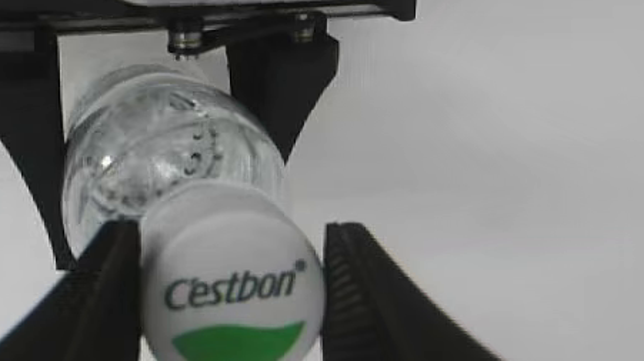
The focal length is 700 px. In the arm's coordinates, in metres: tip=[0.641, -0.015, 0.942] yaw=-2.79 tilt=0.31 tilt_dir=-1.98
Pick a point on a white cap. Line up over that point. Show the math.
White cap: pixel (232, 306)
Spot straight below the gripper: (235, 276)
Gap right in the picture ≈ -0.003 m
Gap up in the picture ≈ 0.000 m
Picture right, in the arm's axes = (cos(yaw), sin(yaw)) = (cos(-2.79), sin(-2.79)) = (-0.939, -0.344)
Picture up, in the arm's axes = (-sin(yaw), cos(yaw)) = (0.344, -0.939)
Move = gap right × picture right + gap up × picture up = -0.003 × (-0.939, -0.344) + 0.000 × (0.344, -0.939) = (0.003, 0.001) m
New position = tip + move = (0.641, -0.015) + (0.003, 0.001) = (0.644, -0.014) m
Length of the move = √(0.003² + 0.001²) = 0.003 m
Already lined up (within 0.02 m)? 0.003 < 0.02, so yes
